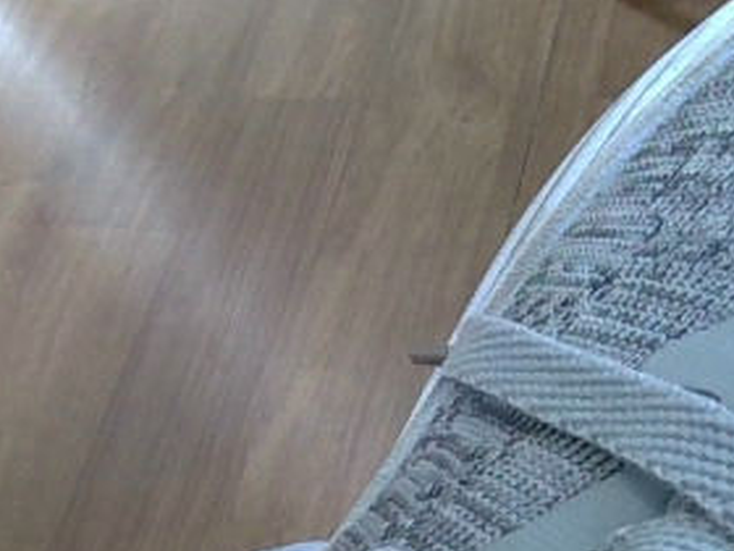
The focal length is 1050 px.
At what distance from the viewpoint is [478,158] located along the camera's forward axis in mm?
760

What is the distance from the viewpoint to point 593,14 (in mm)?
831

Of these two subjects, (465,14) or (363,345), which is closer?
(363,345)

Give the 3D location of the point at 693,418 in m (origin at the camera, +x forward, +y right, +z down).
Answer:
(0.084, 0.025, 0.011)

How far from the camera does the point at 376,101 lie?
0.81 meters

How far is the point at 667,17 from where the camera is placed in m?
0.82

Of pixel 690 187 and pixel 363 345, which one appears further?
pixel 363 345

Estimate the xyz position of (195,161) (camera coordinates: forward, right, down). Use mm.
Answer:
(806, -132, -86)

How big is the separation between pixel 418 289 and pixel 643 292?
0.59m

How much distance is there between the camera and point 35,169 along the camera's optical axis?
32.84 inches

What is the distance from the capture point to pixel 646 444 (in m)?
0.08

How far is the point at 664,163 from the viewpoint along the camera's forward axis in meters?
0.12

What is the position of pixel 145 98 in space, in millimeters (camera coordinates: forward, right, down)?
(862, -181, -143)

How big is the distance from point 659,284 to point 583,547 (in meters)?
0.03

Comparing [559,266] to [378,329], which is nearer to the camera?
[559,266]

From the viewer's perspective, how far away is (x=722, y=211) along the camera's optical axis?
109mm

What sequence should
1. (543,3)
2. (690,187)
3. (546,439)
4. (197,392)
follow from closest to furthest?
(546,439) < (690,187) < (197,392) < (543,3)

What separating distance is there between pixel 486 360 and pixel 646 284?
0.02 m

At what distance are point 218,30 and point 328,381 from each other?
0.37m

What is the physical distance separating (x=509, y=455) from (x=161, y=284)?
66.2 cm

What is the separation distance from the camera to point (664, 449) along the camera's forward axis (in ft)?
0.27

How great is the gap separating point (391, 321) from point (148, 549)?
0.21 meters

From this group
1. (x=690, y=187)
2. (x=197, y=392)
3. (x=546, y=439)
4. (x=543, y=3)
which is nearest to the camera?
(x=546, y=439)
